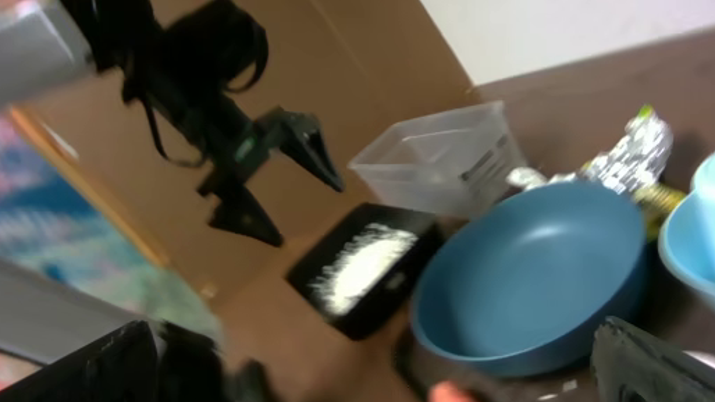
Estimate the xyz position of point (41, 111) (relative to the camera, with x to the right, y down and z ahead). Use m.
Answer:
(-0.584, -0.165, 0.833)

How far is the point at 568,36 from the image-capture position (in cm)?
79.1

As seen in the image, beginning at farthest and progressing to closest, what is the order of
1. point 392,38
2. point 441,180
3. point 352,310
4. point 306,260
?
point 392,38 > point 306,260 > point 441,180 > point 352,310

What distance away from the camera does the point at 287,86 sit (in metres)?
0.990

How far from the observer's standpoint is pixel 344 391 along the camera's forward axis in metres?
0.467

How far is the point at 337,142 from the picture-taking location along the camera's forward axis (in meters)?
1.038

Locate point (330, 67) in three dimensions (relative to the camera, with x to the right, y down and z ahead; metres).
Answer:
(-0.060, -0.302, 1.016)

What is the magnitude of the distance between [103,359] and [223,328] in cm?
84.1

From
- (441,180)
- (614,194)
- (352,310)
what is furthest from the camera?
(441,180)

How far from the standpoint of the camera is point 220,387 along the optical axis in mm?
430

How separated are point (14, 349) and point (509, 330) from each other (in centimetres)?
38.9

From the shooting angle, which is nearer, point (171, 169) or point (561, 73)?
point (561, 73)

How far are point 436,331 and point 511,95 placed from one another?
634 millimetres

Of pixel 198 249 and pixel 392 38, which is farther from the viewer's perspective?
pixel 392 38

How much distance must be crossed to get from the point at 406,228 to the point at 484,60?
1.886 ft

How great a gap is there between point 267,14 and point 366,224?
0.544m

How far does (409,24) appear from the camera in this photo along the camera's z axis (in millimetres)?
1060

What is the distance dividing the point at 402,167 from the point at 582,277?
0.307m

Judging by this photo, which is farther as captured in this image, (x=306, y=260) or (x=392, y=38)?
(x=392, y=38)

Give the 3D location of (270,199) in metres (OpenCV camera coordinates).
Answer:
(-0.188, -0.003, 0.988)

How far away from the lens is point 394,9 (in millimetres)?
1045

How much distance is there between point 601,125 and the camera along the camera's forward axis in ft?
1.831

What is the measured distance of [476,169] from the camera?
55.3 cm
